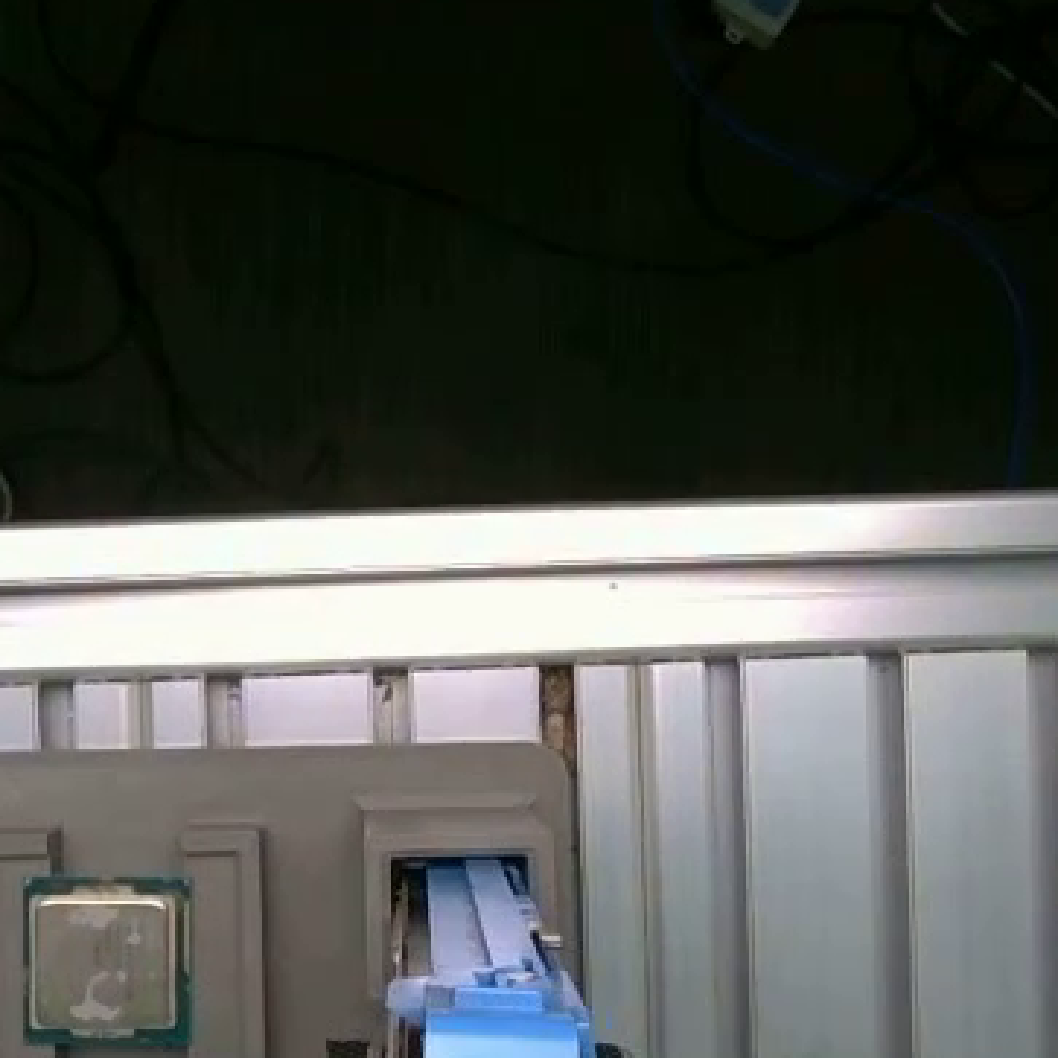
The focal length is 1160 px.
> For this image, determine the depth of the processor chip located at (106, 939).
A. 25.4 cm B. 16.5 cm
A
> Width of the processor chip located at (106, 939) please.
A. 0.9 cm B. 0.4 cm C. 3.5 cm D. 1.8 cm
C
